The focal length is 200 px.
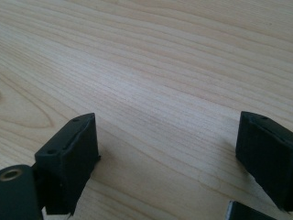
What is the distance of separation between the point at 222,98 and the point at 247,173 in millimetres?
45

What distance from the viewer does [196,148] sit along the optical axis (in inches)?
4.13

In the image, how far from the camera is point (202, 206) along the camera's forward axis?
0.091m

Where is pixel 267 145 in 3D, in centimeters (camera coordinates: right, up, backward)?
(4.4, -1.3, -7.0)

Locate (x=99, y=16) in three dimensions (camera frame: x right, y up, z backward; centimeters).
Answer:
(-3.8, 7.5, -16.1)

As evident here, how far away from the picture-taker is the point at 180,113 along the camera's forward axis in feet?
0.379

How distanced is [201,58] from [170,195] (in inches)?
3.61

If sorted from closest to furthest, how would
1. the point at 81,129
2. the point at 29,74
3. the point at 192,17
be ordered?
the point at 81,129, the point at 29,74, the point at 192,17

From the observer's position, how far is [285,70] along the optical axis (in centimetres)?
13.0

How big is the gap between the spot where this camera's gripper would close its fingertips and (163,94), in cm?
2.0

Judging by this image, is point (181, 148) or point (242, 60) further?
point (242, 60)

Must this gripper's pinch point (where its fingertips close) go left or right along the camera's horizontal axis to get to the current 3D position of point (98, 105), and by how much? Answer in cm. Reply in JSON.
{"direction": "left", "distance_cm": 4.0}

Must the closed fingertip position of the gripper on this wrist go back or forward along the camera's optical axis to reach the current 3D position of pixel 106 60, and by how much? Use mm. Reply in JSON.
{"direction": "forward", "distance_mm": 25}

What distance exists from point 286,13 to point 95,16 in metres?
0.156

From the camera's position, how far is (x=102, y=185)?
9.6cm

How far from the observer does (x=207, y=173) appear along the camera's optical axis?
0.098 metres

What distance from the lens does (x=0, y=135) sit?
111 millimetres

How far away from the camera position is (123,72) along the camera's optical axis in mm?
131

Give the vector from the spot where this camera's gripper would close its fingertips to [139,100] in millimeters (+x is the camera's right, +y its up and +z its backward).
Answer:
(-15, 14, -8)

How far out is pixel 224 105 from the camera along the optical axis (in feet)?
0.385

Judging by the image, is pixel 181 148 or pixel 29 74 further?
pixel 29 74

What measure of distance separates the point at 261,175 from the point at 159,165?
0.150ft

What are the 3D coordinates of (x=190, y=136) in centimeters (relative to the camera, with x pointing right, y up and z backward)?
(2.4, -1.4, -10.8)

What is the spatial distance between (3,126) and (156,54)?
10.4 cm

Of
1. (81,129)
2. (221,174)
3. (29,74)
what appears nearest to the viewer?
(81,129)

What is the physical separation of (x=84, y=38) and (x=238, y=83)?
4.47 inches

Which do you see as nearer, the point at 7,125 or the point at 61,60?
the point at 7,125
